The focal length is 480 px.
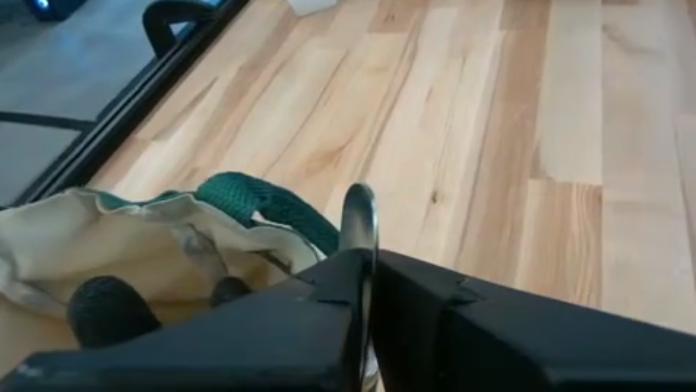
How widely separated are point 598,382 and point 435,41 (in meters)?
0.460

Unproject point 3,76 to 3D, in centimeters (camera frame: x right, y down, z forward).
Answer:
(-192.1, -66.4, 250.0)

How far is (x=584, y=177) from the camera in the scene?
0.322m

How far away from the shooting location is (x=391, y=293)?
87 mm

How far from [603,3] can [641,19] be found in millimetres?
41

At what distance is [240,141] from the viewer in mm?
411

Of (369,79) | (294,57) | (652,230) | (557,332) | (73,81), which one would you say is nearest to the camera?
(557,332)

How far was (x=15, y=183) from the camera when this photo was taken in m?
1.821

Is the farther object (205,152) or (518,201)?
(205,152)

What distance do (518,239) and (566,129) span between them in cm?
10.8

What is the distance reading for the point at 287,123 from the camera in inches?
16.37

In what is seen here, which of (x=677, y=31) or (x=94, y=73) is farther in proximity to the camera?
(x=94, y=73)

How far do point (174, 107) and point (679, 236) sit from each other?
0.424 meters

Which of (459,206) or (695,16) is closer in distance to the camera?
(459,206)

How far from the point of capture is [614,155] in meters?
0.330

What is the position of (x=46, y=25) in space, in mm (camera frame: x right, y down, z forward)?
(-1929, -1088, 2879)

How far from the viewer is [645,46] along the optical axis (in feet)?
1.323

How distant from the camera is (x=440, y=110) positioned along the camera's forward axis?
0.393 m

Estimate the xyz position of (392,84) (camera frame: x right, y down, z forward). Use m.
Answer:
(0.039, -0.101, 0.429)

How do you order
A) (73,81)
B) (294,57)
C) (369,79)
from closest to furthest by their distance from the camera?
1. (369,79)
2. (294,57)
3. (73,81)

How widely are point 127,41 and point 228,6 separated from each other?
229.5cm

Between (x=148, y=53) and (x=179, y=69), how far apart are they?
213.1 centimetres

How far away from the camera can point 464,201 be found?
0.325 meters
